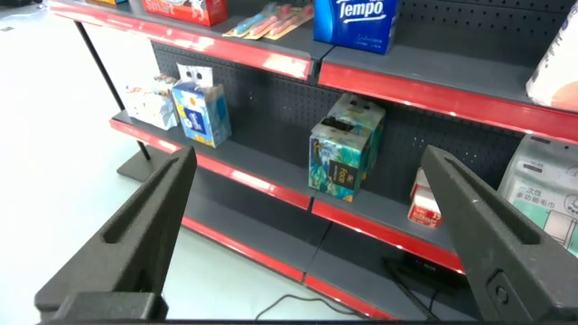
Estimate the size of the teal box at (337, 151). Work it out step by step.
True size ≈ 19.3 cm
Opposite edges: (326, 192), (345, 123)
Apparent size = √((345 − 326)² + (192 − 123)²) = 72 px
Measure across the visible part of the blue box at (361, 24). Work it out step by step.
True size ≈ 15.5 cm
Opposite edges: (314, 22), (394, 27)
Apparent size = √((394 − 314)² + (27 − 22)²) = 80 px
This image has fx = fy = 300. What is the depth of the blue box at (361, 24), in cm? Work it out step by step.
Depth = focal length × true size ÷ apparent size = 300 × 15.5 ÷ 80 = 58.1 cm
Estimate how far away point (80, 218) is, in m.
1.323
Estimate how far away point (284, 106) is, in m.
0.997
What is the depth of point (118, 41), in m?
2.782
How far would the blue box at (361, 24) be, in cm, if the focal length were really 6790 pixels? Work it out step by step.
Depth = focal length × true size ÷ apparent size = 6790 × 15.5 ÷ 80 = 1315.6 cm
